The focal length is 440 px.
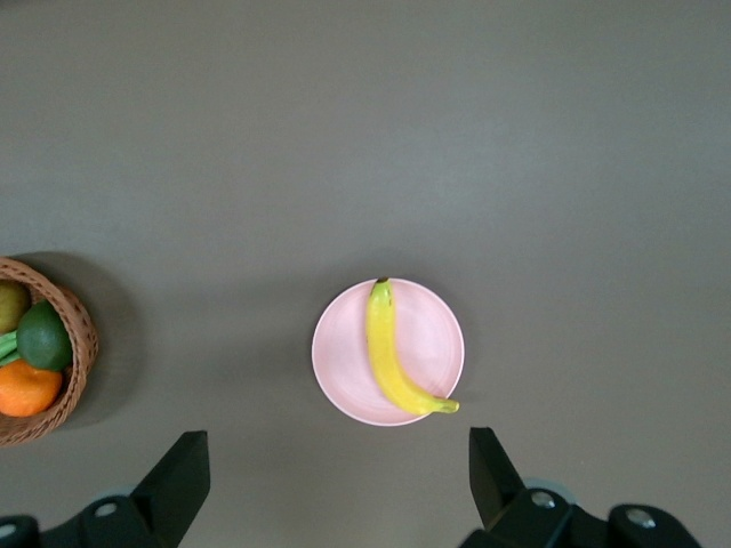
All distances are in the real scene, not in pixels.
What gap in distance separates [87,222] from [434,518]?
63.0 centimetres

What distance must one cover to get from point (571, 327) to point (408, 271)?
0.229 metres

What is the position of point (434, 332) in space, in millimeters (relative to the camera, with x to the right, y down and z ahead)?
(87, 75, 583)

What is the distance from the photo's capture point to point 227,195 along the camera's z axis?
1.904 feet

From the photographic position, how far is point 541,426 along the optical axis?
0.599 m

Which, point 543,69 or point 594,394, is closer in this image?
point 543,69

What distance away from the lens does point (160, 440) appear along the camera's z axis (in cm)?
62.1

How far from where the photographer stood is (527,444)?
1.979ft

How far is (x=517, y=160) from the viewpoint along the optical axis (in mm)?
562

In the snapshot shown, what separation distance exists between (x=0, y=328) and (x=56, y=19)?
39.7cm

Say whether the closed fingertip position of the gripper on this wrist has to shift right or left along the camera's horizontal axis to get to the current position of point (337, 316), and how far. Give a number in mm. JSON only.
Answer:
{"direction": "left", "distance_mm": 30}

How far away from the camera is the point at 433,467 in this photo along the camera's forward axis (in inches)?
24.09

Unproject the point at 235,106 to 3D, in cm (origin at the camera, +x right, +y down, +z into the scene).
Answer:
(-17.1, -21.8, 56.7)

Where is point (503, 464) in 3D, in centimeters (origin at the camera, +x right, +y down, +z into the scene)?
(3.7, 5.2, 12.1)

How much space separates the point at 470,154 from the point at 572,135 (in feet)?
0.431

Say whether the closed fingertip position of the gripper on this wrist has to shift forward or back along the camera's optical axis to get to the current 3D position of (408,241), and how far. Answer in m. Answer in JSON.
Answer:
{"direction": "forward", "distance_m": 0.415}

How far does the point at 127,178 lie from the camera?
583 millimetres

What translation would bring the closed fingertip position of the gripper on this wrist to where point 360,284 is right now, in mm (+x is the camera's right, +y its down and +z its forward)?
(1, -48, 403)

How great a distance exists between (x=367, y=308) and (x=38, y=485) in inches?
21.56

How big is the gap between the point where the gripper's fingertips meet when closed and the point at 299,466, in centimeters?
50.8

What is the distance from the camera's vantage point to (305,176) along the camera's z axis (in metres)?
0.574

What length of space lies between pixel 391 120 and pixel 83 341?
1.556 ft

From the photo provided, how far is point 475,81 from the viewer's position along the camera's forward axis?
1.815ft
